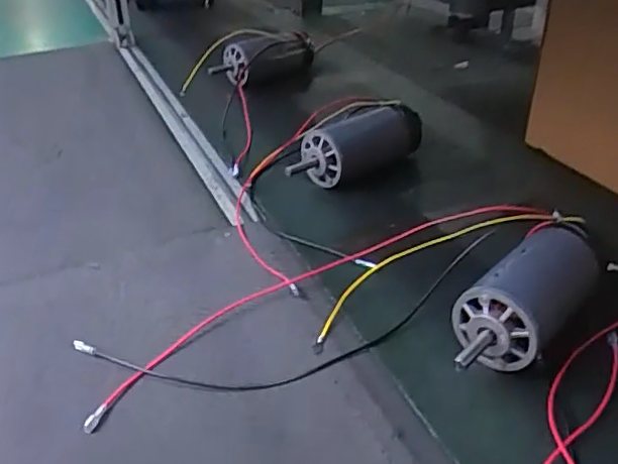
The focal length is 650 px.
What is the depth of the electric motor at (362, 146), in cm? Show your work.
Endpoints: (285, 173), (420, 118)
True size ≈ 19.3 cm
Size in the image = √((420 - 285)² + (173 - 118)²) = 146 px
Distance from the camera = focal length × true size / size in the image = 650 × 19.3 / 146 = 85.9 cm
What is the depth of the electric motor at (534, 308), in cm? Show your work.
Endpoints: (456, 364), (591, 247)
True size ≈ 15.5 cm
Size in the image = √((591 - 456)² + (364 - 247)²) = 179 px
Distance from the camera = focal length × true size / size in the image = 650 × 15.5 / 179 = 56.3 cm
